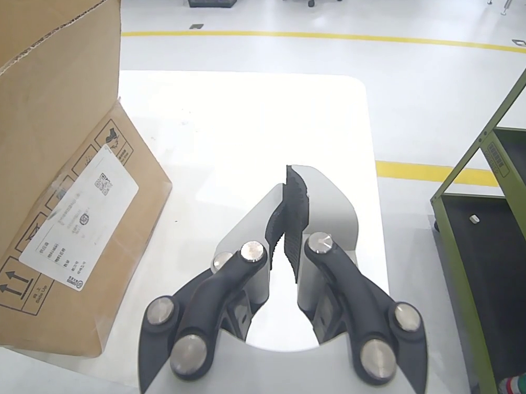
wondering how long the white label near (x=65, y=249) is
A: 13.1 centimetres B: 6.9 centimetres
A
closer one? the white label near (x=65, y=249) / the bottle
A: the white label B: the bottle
A
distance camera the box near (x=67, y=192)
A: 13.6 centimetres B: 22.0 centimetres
B
